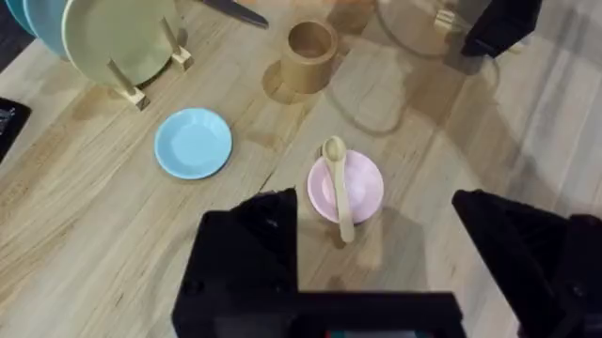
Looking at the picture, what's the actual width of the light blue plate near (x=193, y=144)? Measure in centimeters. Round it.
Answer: 8
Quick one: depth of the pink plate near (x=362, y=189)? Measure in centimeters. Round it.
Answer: 36
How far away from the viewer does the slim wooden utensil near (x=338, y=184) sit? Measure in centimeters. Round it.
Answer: 35
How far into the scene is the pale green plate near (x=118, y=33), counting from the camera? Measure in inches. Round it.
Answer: 12
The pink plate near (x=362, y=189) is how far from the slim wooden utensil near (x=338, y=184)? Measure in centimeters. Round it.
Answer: 3
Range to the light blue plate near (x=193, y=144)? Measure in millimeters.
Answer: 363
